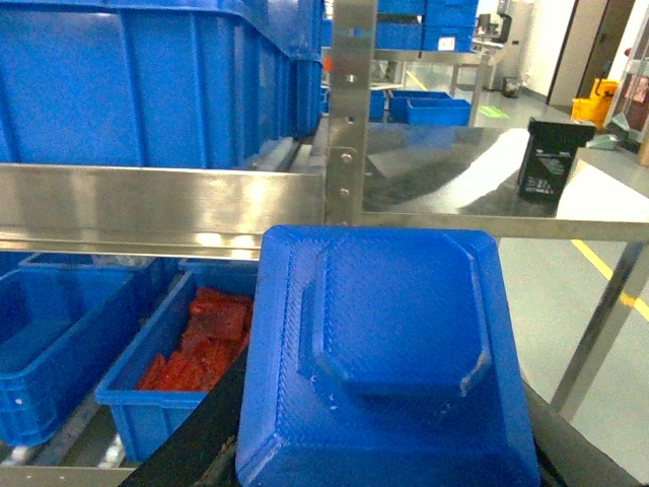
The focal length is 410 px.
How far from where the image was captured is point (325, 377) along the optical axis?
0.198ft

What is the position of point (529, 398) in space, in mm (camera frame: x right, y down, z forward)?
(35, 26, 72)

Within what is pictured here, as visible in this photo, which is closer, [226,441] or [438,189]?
[226,441]

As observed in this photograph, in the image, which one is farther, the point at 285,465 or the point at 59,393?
the point at 59,393

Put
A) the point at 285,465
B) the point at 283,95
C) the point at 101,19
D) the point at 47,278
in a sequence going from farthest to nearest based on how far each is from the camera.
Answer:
the point at 47,278 → the point at 283,95 → the point at 101,19 → the point at 285,465

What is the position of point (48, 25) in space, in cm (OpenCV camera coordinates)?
(-25.5, -20.5, 36.6)

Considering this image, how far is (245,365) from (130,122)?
410 millimetres

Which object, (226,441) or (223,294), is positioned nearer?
(226,441)

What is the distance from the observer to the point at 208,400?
72 mm

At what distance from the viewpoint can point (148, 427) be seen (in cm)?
70.2

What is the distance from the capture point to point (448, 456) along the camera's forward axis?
58mm

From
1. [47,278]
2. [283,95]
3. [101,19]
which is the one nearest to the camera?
[101,19]

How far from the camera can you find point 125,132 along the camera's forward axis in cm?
40.7

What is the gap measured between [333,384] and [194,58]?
394 millimetres

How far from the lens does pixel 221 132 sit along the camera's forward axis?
408 mm

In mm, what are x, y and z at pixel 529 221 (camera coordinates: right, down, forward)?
(326, -54, 680)

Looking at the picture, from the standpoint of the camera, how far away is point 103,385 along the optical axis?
0.674 m

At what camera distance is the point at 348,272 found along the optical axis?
67mm

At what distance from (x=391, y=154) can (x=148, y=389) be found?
0.703 metres

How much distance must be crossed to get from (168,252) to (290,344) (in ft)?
1.398

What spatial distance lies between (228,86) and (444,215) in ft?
1.342

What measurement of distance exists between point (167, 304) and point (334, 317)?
0.940 meters

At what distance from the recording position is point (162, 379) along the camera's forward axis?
0.785 meters
